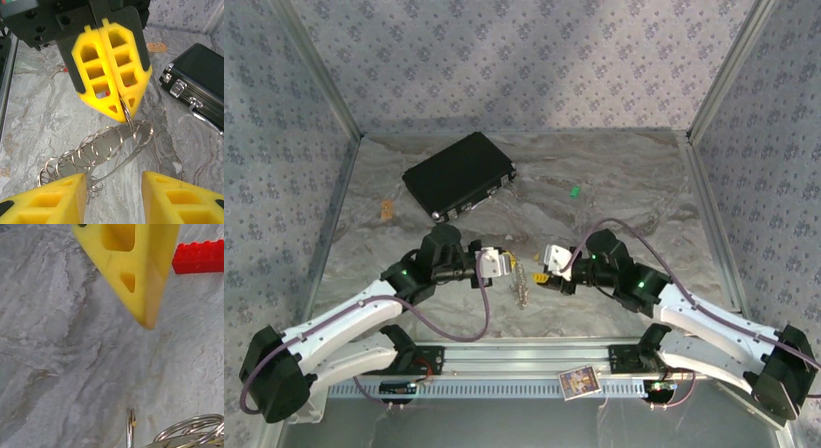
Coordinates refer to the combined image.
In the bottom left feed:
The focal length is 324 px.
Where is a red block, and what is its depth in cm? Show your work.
Position in the image: (202, 256)
Endpoints: (201, 242), (202, 273)
Apparent span = sqrt((202 - 201)^2 + (273 - 242)^2) = 31 px
Physical span: about 3.5 cm
Distance = focal length * physical span / apparent span = 324 * 3.5 / 31 = 36.6 cm
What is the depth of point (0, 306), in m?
0.539
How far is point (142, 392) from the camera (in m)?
0.327
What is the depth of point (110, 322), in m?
0.406
